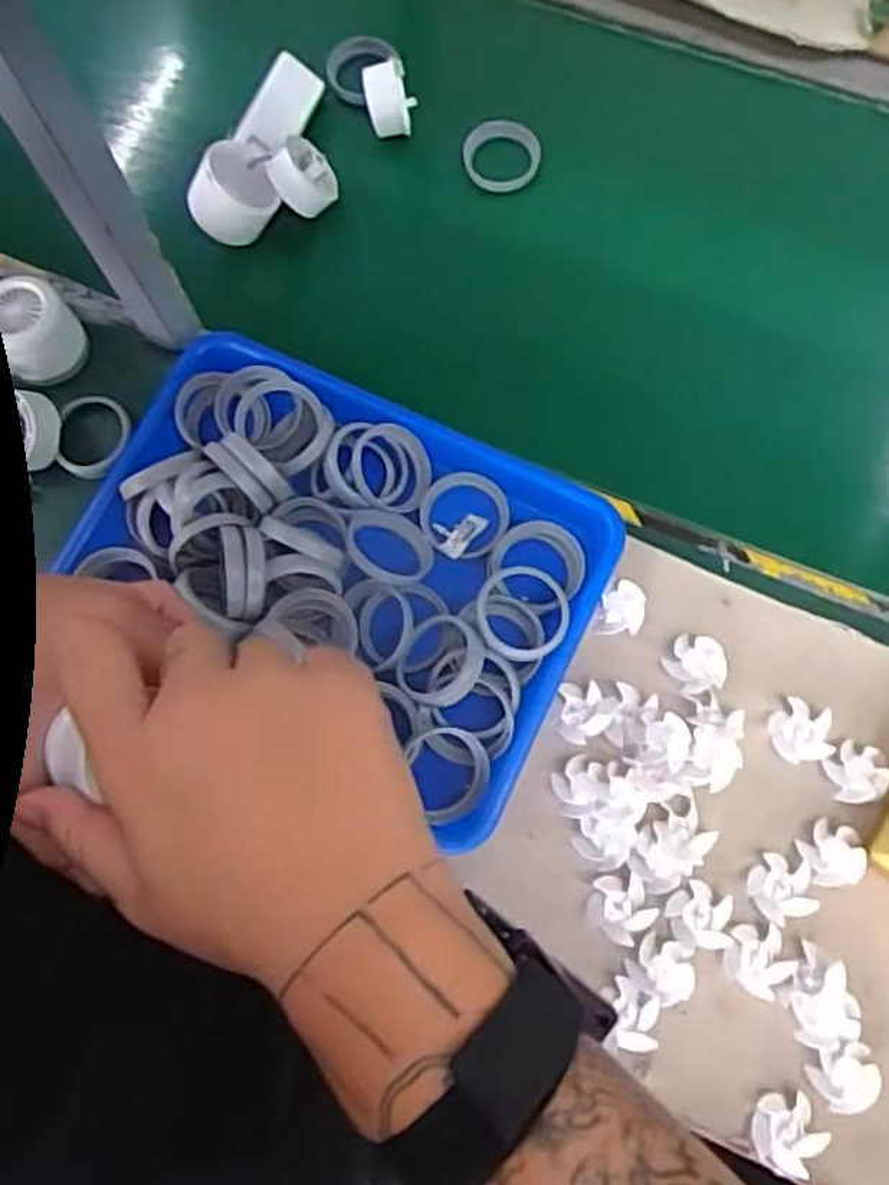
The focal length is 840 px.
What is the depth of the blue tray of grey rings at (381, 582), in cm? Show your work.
Endpoints: (125, 445), (554, 701)
True size ≈ 32.9 cm
Size in pixels = √((554 − 125)² + (701 − 445)²) = 500 px
Distance from the camera = focal length × true size ÷ size in pixels = 840 × 32.9 ÷ 500 = 55.3 cm
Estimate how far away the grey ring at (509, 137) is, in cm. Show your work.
Endpoints: (461, 157), (542, 157)
True size ≈ 6.6 cm
Size in pixels = 542 − 461 = 81 px
Distance from the camera = focal length × true size ÷ size in pixels = 840 × 6.6 ÷ 81 = 68.4 cm
